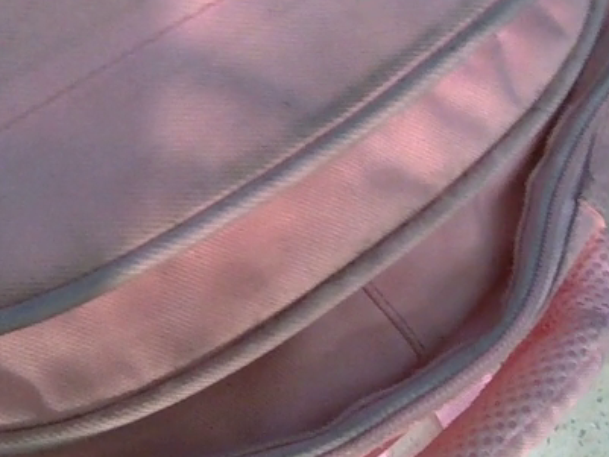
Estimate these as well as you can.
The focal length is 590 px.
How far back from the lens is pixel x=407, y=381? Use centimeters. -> 13.1cm.
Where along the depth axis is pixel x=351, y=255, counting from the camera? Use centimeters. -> 12.8cm.
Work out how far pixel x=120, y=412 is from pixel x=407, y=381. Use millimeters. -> 63mm.
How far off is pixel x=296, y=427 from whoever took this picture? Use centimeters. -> 13.1cm.
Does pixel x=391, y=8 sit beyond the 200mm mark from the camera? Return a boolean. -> False
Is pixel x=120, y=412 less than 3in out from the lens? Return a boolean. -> False
